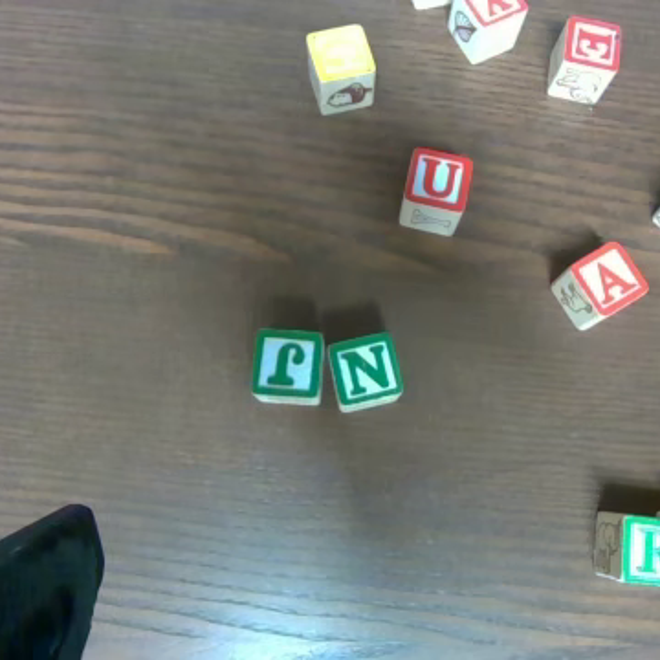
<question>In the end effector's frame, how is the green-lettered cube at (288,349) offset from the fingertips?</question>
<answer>left 4.4 cm / down 5.3 cm / forward 16.6 cm</answer>
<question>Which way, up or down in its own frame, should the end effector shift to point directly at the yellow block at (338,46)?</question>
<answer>up</answer>
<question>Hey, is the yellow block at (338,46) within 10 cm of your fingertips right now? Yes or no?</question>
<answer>no</answer>
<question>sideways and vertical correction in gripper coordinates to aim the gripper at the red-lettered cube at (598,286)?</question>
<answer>right 10.1 cm / down 3.4 cm</answer>
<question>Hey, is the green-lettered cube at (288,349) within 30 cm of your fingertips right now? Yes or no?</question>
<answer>yes</answer>
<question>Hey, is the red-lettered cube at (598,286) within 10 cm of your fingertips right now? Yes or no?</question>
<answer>no</answer>
